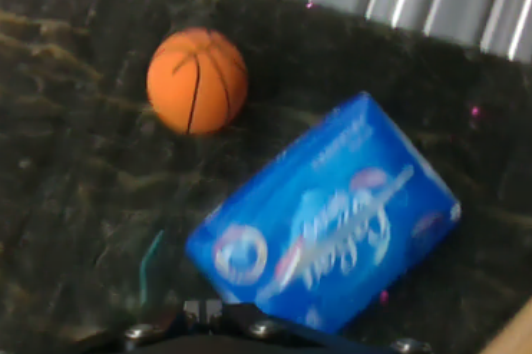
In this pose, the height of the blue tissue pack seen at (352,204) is 54 mm.
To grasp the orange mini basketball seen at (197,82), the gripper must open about 57 mm.
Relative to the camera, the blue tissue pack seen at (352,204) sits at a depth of 369 mm.
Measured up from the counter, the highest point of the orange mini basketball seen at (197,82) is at 57 mm.
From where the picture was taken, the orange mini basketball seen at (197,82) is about 363 mm away.
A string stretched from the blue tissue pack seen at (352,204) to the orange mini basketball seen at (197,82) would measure 112 mm.
